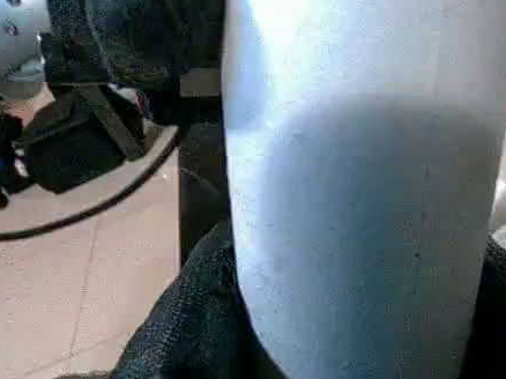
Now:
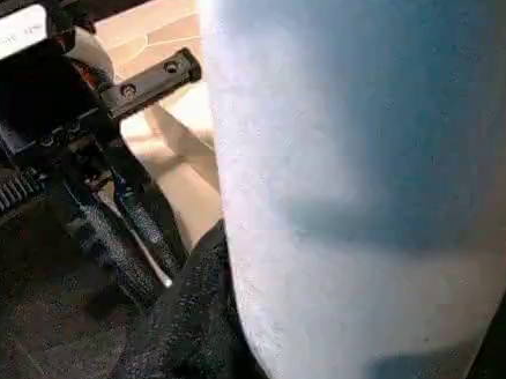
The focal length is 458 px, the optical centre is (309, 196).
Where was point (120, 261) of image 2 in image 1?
hidden
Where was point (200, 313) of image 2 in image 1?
on the gripper
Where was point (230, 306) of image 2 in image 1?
on the gripper
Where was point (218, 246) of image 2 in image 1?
on the gripper
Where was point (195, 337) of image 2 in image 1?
on the gripper
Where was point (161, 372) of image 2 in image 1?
on the gripper
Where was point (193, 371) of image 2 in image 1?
on the gripper
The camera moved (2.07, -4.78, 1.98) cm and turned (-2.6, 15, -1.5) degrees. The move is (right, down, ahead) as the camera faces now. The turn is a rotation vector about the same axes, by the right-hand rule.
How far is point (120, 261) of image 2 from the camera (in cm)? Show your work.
Same point in image 1: hidden, so can't triangulate
Depth by eye ≈ 18.1 cm
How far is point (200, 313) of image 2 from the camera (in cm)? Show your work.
Same point in image 1: it moves with the camera, so can't triangulate
Depth by eye ≈ 7.2 cm
